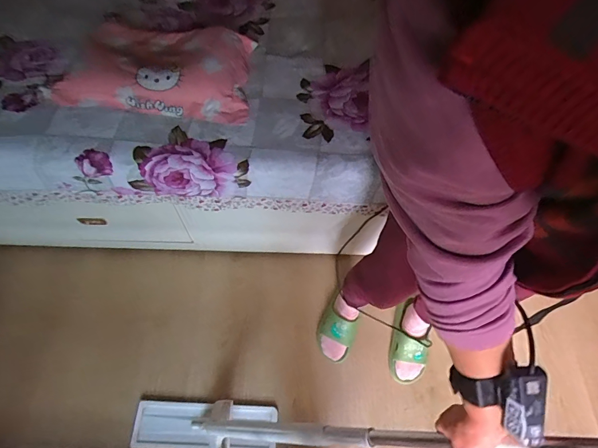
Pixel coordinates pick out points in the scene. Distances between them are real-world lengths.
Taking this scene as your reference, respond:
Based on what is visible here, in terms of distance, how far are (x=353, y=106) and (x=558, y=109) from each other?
78.8cm

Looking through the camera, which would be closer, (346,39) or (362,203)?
(362,203)

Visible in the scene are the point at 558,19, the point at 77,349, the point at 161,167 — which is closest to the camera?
the point at 558,19

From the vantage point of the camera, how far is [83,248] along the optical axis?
1.18 metres

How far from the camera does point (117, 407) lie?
3.247 feet

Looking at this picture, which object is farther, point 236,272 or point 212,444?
point 236,272

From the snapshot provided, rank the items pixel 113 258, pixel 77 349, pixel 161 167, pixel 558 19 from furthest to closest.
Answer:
pixel 113 258 > pixel 77 349 > pixel 161 167 > pixel 558 19

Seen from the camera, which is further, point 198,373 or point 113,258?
point 113,258

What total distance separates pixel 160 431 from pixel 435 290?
953mm

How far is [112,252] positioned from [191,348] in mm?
417

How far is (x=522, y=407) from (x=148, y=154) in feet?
2.56

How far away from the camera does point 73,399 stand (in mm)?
964

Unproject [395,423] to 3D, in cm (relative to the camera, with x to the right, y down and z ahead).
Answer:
(27.7, 57.2, 104.8)

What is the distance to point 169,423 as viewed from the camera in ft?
3.26

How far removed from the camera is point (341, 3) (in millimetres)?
1135

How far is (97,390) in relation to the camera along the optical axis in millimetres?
986

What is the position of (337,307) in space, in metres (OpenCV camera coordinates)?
(0.115, 0.248, 1.080)

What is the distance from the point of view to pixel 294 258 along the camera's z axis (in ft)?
4.07

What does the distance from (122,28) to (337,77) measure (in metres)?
0.60

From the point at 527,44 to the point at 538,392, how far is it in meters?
0.35

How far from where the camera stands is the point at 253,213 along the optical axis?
1.01m

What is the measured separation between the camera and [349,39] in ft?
3.35

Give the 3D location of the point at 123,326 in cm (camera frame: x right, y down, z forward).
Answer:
(-49.9, 29.2, 103.7)
